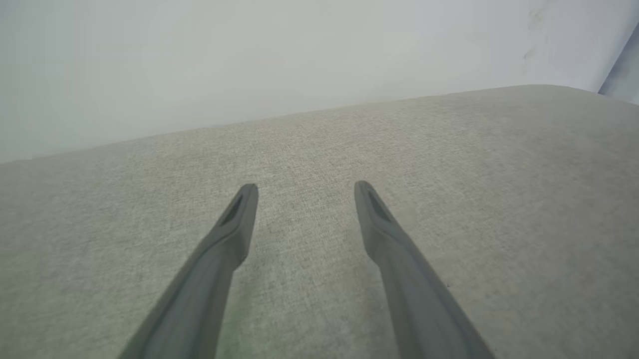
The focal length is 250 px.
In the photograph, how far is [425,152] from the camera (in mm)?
226

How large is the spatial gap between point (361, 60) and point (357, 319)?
1.577 feet

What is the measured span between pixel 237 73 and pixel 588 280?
47.7cm

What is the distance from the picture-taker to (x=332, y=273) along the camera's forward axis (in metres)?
0.12

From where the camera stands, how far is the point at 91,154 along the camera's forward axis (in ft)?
0.80

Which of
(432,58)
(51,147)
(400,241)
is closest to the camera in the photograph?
(400,241)

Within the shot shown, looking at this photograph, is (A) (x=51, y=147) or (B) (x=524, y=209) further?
(A) (x=51, y=147)

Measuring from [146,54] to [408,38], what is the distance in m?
0.48

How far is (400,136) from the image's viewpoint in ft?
0.83

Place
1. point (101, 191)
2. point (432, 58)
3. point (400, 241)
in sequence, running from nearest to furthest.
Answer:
point (400, 241) < point (101, 191) < point (432, 58)

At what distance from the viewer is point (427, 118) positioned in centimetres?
29.3

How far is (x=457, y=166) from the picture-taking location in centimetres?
20.4

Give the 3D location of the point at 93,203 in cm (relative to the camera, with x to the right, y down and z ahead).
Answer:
(-16.7, 2.3, 17.3)

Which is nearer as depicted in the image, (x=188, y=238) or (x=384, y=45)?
(x=188, y=238)

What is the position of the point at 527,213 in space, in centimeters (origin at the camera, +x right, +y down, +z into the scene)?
(13.9, 2.7, 15.9)

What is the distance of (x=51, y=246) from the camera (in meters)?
0.14

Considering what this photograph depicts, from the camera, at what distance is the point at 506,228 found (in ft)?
0.48

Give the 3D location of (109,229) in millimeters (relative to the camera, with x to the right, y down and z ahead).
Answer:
(-135, 36, 151)

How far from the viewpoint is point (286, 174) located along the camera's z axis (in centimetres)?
19.8

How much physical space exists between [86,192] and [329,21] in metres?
0.42

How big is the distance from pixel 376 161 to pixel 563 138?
0.21m

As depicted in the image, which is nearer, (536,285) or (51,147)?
(536,285)

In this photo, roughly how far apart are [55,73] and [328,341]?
0.51 metres
